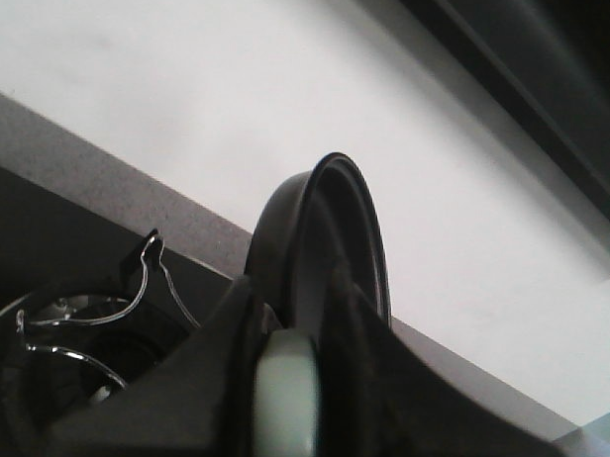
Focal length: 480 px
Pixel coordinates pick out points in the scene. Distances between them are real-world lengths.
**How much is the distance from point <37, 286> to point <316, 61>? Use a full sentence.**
A string stretched from point <37, 286> to point <316, 61> would measure 31.0 centimetres.

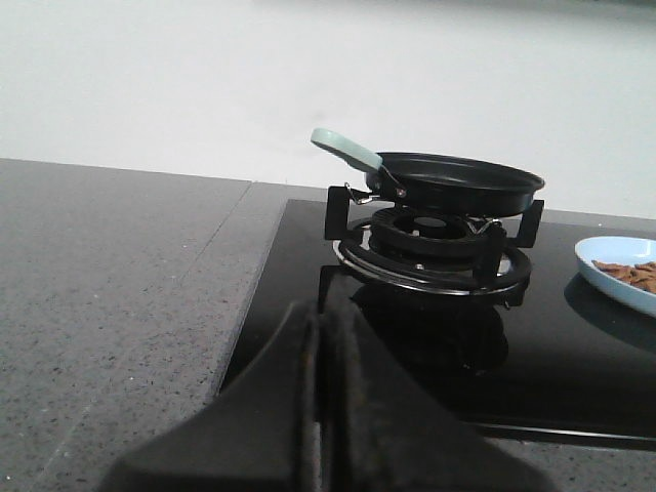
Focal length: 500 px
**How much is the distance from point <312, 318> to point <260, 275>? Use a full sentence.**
A string stretched from point <312, 318> to point <260, 275> would measure 30.6 centimetres.

